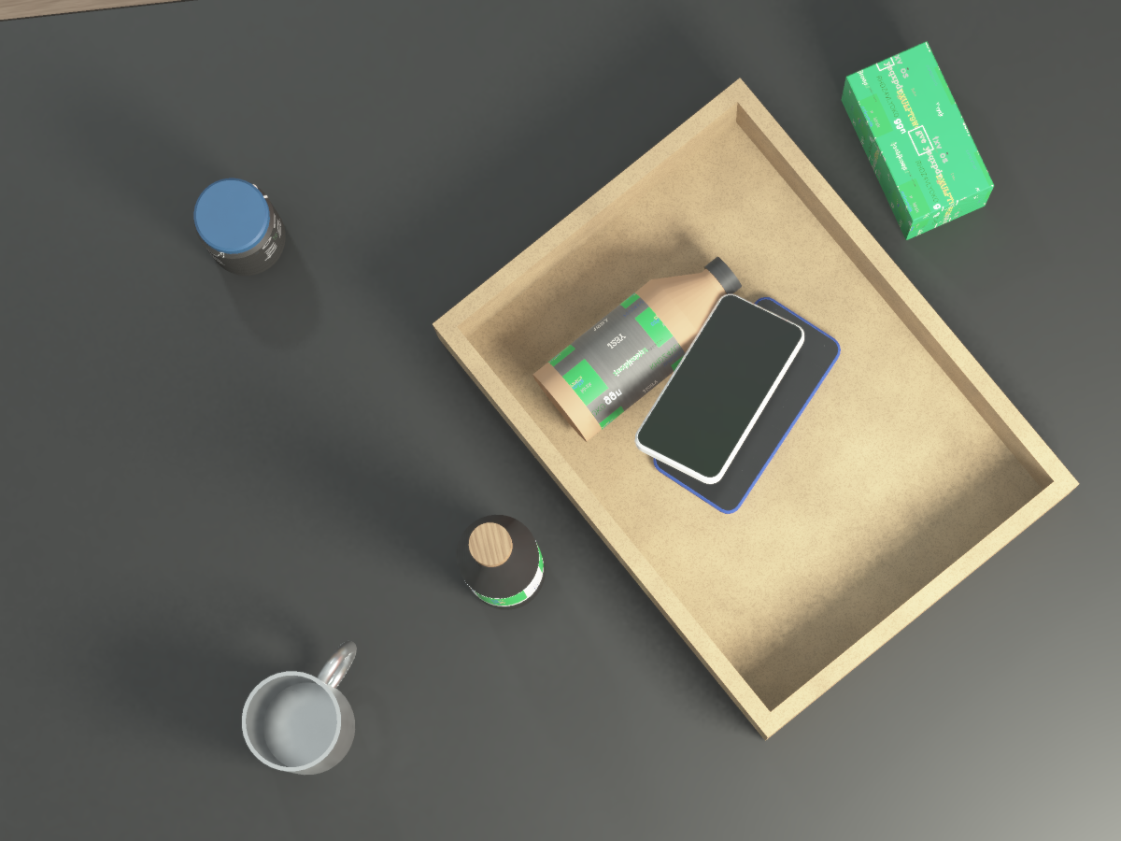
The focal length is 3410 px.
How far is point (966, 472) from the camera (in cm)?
261.9
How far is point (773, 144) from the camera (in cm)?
258.3
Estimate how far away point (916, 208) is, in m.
2.565
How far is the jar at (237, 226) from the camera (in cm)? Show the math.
Actual size ≈ 5.9 cm
Edges: (205, 248), (272, 205)
Size in the image = √((272 - 205)² + (248 - 205)²) = 80 px
Depth = focal length × actual size / size in the image = 3410 × 5.9 / 80 = 251.5 cm
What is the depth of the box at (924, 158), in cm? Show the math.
Actual size ≈ 13.3 cm
Edges: (880, 61), (952, 218)
Size in the image = √((952 - 880)² + (218 - 61)²) = 173 px
Depth = focal length × actual size / size in the image = 3410 × 13.3 / 173 = 262.2 cm
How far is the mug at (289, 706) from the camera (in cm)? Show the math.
Actual size ≈ 8.0 cm
Edges: (245, 706), (351, 708)
Size in the image = √((351 - 245)² + (708 - 706)²) = 106 px
Depth = focal length × actual size / size in the image = 3410 × 8.0 / 106 = 257.4 cm
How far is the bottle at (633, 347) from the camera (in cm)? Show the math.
Actual size ≈ 17.1 cm
Edges: (557, 409), (731, 270)
Size in the image = √((731 - 557)² + (409 - 270)²) = 223 px
Depth = focal length × actual size / size in the image = 3410 × 17.1 / 223 = 261.5 cm
